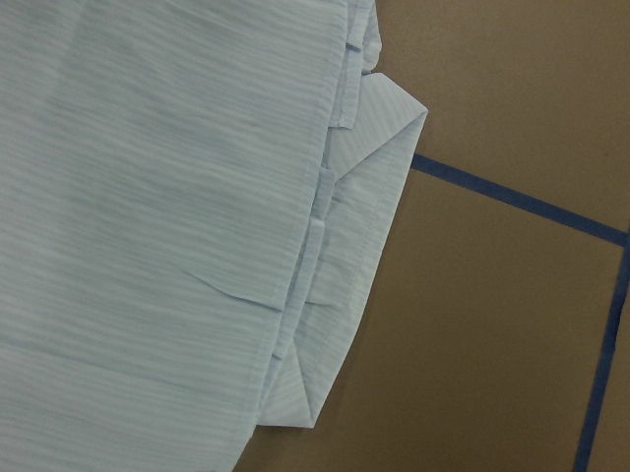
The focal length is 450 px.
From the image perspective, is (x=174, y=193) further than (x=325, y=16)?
No

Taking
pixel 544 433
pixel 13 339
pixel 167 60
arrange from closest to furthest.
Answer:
pixel 13 339 < pixel 167 60 < pixel 544 433

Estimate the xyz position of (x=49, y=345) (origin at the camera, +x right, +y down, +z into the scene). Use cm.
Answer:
(-13.9, 5.8, 23.8)

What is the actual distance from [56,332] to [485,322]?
246 mm

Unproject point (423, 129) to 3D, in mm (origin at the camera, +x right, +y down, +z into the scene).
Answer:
(67, -66, 285)

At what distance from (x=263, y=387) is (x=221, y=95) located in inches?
6.64

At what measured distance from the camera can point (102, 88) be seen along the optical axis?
254 millimetres

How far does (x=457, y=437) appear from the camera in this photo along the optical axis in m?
0.272

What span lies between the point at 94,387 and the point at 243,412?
0.079m

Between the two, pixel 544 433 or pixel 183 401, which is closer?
pixel 183 401

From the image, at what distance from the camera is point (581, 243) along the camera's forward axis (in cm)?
29.9

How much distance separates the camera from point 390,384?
268mm

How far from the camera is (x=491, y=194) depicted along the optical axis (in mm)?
290

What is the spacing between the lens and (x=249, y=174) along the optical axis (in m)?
0.262

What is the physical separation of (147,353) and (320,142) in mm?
154

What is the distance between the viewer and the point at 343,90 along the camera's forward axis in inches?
10.90

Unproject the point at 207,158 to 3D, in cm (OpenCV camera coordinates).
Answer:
(-6.2, -4.3, 25.9)

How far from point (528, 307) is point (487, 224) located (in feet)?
0.191

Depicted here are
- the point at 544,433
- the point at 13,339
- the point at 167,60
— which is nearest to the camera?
the point at 13,339

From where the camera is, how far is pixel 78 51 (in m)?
0.254

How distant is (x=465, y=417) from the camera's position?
27.4 cm

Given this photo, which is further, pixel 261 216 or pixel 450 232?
pixel 450 232

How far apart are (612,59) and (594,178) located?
0.087m
